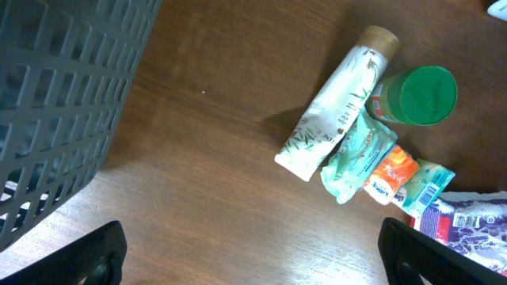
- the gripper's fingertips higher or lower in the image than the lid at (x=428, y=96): lower
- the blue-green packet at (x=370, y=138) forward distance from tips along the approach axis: 229 mm
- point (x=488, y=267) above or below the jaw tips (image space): below
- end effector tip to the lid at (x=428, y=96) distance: 281 mm
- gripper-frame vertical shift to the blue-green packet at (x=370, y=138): 69 mm down
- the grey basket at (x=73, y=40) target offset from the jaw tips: 121 mm to the left, then 59 mm up, then 114 mm forward
